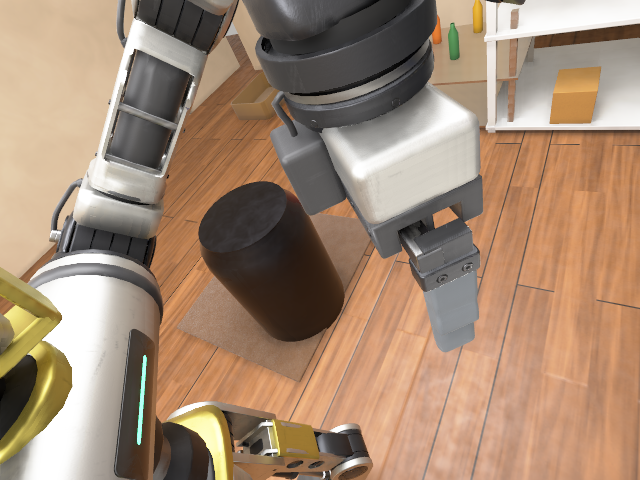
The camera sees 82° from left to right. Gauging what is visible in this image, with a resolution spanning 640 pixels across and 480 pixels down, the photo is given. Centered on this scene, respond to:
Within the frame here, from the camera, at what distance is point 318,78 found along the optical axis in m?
0.13

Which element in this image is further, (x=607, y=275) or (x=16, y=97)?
(x=16, y=97)

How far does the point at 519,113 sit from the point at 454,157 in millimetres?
2340

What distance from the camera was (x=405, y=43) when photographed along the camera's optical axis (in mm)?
122

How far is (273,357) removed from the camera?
1626 millimetres

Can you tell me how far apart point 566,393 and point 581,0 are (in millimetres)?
1706

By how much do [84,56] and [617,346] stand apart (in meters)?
3.81

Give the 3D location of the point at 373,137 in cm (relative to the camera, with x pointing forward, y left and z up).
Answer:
(13.2, -1.9, 3.7)

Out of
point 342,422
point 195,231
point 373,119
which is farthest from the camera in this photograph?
point 195,231

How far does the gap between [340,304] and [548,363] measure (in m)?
0.81

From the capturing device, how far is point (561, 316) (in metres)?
1.36

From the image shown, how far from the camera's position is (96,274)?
1.119 ft

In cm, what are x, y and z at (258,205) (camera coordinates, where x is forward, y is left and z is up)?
(136.3, 22.6, 12.7)

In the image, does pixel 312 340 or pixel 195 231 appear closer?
pixel 312 340

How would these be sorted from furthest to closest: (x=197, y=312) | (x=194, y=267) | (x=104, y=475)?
(x=194, y=267), (x=197, y=312), (x=104, y=475)

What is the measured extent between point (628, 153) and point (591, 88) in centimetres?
35.1

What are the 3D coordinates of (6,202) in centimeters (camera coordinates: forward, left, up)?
(269.1, 227.3, 27.2)

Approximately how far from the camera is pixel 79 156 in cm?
304.4

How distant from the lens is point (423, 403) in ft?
4.33

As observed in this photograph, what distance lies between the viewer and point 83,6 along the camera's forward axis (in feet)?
9.53

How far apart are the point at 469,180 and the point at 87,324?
308 millimetres

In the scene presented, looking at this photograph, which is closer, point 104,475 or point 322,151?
point 322,151

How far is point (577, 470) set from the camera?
3.509ft
